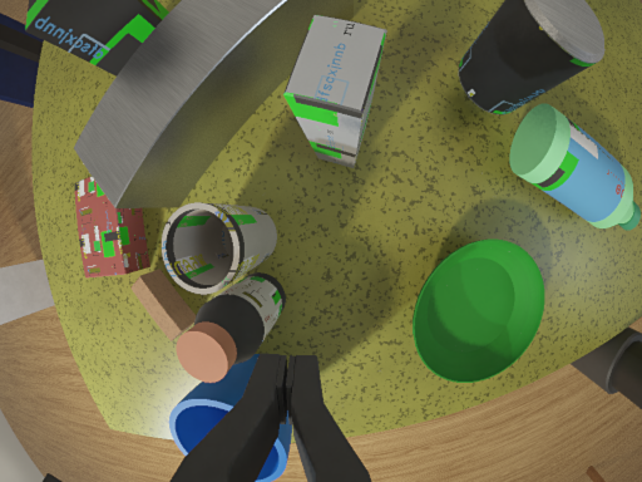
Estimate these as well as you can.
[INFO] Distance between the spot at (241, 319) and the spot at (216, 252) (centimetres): 8
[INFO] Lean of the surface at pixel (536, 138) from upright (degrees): 0
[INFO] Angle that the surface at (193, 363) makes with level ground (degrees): 0
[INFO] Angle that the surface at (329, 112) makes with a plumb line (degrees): 0
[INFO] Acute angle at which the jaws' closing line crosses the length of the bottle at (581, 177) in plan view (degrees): 20
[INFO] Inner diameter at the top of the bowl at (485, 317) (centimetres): 12
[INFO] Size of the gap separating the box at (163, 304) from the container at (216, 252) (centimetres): 7
